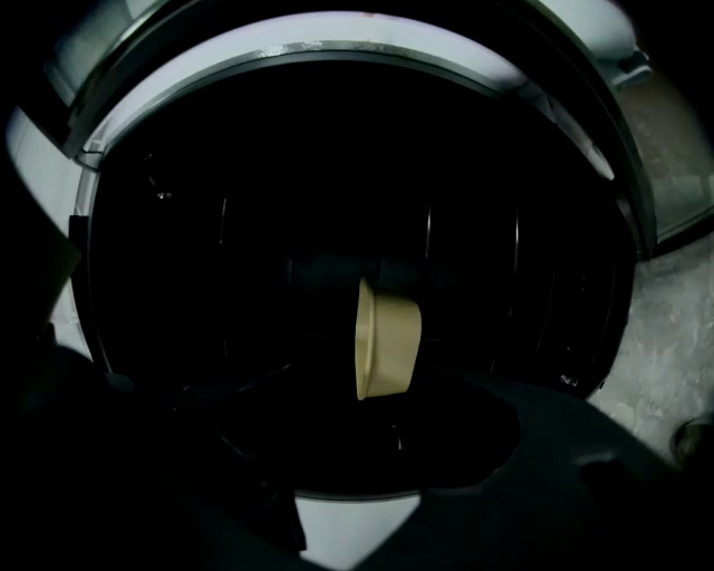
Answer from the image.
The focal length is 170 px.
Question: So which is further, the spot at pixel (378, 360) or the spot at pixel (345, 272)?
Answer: The spot at pixel (345, 272)

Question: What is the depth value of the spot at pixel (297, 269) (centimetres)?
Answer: 35.3 cm

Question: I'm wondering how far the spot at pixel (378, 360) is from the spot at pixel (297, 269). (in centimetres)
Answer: 30.7 cm

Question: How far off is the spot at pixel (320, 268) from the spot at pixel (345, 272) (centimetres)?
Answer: 5.4 cm

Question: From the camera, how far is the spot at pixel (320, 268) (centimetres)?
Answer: 35.6 cm

